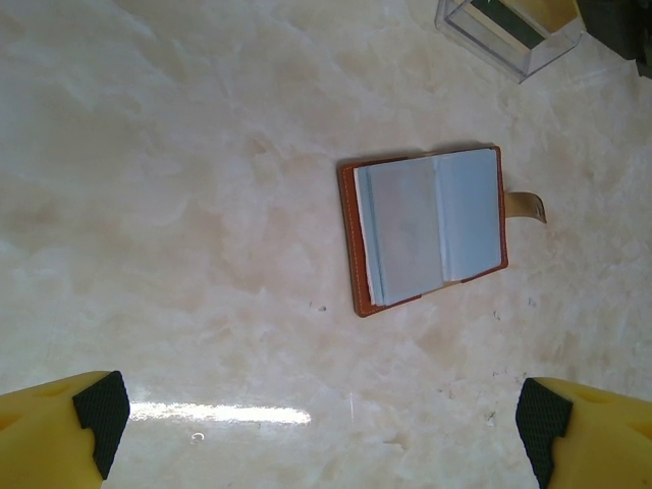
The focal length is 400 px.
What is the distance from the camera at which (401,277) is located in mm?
278

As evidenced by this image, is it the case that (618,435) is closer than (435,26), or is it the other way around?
(618,435)

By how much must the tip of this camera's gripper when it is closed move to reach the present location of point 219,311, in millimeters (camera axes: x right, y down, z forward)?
(-58, 2, 135)

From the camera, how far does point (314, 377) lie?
0.263m

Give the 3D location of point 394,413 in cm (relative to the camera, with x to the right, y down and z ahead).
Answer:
(5.7, 12.5, 30.1)

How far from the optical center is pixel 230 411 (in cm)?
23.6

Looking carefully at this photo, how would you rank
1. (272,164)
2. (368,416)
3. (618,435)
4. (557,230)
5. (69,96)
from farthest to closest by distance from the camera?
(557,230) > (368,416) > (272,164) > (69,96) > (618,435)

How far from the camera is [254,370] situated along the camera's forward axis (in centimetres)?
24.2

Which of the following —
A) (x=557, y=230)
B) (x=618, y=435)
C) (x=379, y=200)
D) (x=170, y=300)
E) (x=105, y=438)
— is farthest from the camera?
(x=557, y=230)

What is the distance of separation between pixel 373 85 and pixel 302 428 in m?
0.233

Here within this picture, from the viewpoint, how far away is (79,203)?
7.50 inches

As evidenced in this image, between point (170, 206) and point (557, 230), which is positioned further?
point (557, 230)

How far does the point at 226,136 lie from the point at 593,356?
18.09 inches

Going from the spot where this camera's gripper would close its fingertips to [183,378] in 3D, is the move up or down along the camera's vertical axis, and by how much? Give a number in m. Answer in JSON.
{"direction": "down", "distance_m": 0.038}

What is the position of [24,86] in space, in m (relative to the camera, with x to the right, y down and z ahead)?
(-0.131, -0.072, 0.177)

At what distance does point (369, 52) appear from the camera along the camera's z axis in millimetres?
265

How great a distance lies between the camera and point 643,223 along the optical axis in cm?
47.9

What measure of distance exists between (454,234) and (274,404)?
177 millimetres

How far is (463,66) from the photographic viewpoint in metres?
0.309

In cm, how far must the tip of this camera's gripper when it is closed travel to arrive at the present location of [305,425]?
18.8

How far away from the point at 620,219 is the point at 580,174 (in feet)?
0.335

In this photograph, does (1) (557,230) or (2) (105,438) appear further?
(1) (557,230)

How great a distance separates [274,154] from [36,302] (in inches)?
5.63

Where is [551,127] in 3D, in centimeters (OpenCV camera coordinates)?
(21.8, -11.3, 37.2)

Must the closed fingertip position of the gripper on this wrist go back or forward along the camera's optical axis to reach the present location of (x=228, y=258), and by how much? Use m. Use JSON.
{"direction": "forward", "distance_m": 0.135}

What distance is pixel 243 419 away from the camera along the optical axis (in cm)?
24.1

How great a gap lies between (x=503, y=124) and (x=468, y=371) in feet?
0.694
